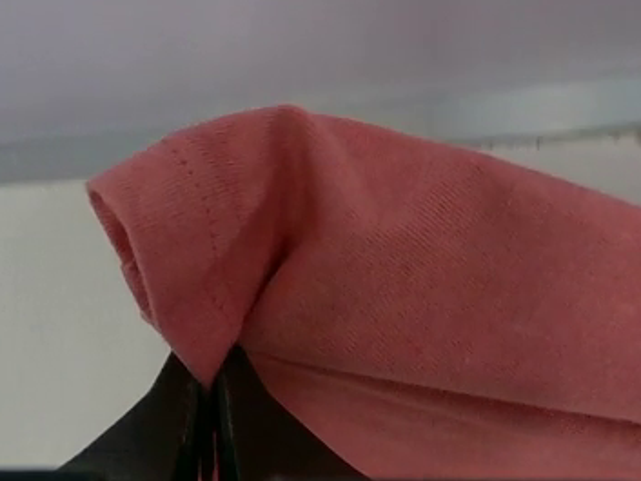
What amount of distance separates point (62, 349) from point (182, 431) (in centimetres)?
22.8

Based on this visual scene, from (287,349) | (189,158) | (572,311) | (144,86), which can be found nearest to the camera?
(189,158)

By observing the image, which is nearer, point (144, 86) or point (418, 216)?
point (418, 216)

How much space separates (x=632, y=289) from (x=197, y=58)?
6.74 inches

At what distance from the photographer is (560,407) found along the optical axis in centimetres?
18.2

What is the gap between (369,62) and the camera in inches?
10.84

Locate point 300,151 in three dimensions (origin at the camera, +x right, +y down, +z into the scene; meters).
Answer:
(-0.004, -0.017, 0.138)

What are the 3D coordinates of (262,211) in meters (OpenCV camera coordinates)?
(-0.011, -0.005, 0.134)

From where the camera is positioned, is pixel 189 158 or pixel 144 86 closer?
pixel 189 158

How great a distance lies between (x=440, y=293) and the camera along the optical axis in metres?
0.159

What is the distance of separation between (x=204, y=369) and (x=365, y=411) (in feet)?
0.173

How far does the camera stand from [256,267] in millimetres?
138

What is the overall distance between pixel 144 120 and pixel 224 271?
0.686 ft

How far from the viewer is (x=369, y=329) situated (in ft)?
0.505

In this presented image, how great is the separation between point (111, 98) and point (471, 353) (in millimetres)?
201

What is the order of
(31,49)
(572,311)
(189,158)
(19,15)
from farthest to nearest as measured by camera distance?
(31,49) > (19,15) > (572,311) > (189,158)

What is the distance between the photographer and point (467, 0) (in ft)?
0.784

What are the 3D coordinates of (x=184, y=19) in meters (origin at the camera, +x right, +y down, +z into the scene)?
(-0.047, -0.076, 0.244)

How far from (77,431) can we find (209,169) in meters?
0.204

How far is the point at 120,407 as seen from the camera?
28.6cm

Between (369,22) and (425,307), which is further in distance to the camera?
(369,22)

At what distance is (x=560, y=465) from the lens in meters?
0.186

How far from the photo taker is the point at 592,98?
0.929ft
